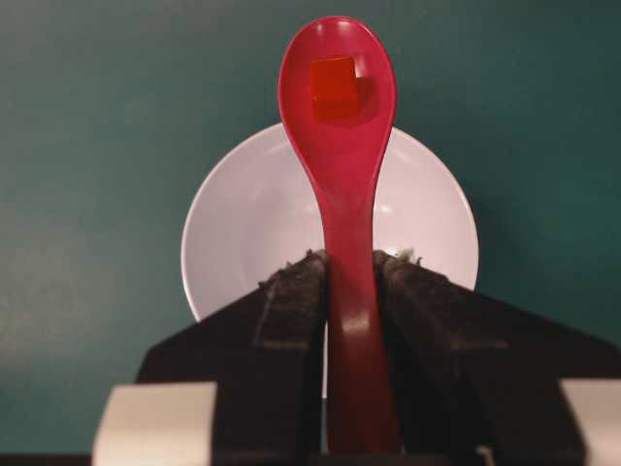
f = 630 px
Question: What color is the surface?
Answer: The surface is dark green.

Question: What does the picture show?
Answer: A dark gripper holds a red spoon with a small red-orange cube in it, above a round white dish on a dark green surface.

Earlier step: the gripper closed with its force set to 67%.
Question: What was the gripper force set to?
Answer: The gripper force was set to 67%.

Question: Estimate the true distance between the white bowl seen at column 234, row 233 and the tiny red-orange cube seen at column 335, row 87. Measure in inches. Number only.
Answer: 8.0

